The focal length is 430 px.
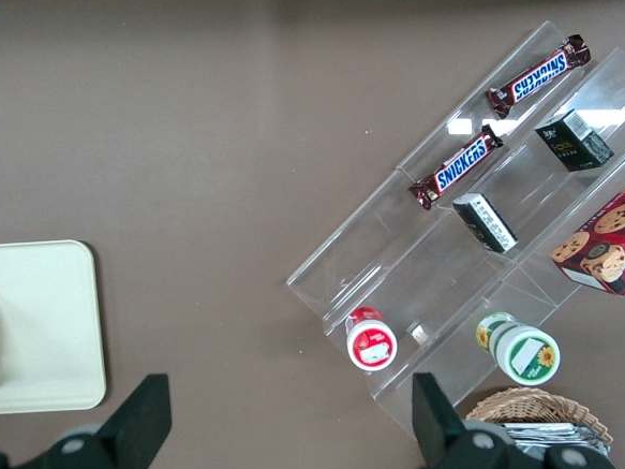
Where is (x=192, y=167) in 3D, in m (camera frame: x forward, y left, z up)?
(0.614, 0.172, 0.096)

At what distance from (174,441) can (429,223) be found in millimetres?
498

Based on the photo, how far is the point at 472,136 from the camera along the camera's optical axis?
59.8cm

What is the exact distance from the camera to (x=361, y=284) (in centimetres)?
62.3

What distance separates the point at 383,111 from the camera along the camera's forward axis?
0.609 meters

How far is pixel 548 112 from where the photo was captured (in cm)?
57.6

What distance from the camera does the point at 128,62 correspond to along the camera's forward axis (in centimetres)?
60.2

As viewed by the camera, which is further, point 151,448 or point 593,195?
point 593,195

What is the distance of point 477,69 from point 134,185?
1.702ft

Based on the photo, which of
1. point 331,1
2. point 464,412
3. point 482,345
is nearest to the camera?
point 482,345

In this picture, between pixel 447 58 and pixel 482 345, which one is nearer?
pixel 482 345

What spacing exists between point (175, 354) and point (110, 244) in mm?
187

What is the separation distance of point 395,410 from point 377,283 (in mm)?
173

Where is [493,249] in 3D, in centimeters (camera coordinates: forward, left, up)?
(47.0, -20.2, -1.7)

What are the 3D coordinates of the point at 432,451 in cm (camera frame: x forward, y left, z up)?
(11.5, -3.2, -5.8)

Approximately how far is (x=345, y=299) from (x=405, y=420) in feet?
0.578

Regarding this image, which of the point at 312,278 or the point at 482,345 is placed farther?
the point at 312,278

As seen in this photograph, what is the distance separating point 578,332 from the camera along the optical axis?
0.625 meters

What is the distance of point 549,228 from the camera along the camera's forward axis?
471 millimetres

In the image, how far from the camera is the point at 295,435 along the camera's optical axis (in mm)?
648

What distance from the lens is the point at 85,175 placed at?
24.27 inches

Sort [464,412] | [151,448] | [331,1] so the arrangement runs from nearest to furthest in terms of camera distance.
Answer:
[151,448]
[331,1]
[464,412]

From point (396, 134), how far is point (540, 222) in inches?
9.31
